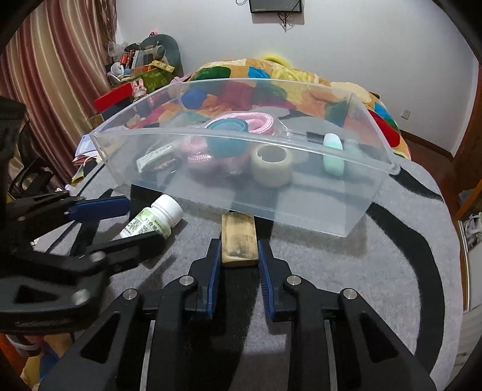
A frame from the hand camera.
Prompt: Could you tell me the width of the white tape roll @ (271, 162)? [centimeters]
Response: 2.3 cm.

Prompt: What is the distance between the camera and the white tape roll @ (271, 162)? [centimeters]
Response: 10.0 cm.

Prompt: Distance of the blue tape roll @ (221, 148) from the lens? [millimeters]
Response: 104 mm.

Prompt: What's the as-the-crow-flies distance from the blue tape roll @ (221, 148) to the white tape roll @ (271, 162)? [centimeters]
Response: 3.0 cm.

